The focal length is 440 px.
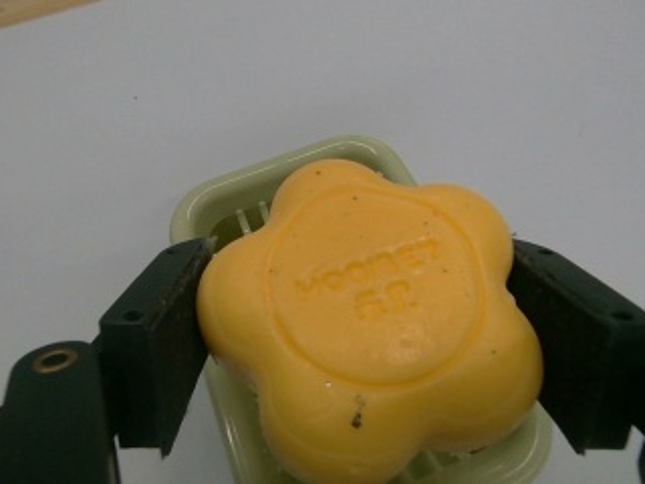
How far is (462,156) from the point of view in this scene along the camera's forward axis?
195mm

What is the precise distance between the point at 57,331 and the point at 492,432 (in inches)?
6.26

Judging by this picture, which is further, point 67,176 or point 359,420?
point 67,176

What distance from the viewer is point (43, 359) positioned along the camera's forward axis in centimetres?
6.4

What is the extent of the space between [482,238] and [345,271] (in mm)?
26

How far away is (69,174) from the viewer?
0.20 metres

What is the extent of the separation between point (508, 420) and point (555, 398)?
0.01 meters

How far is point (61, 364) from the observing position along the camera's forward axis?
65mm

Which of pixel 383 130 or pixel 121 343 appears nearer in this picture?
pixel 121 343

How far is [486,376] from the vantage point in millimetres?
68

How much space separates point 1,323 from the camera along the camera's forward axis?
0.543 feet

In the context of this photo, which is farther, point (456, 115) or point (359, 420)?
point (456, 115)

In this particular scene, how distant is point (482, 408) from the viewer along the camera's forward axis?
6.8cm

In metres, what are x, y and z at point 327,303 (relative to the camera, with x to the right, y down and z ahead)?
(0.001, 0.010, 0.072)

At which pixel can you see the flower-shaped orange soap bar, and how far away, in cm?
(371, 321), 7.0 cm

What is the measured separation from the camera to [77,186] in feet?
0.64

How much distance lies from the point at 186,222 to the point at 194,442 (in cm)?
7.4

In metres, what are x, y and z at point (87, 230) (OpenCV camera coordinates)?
(-0.101, -0.005, 0.183)
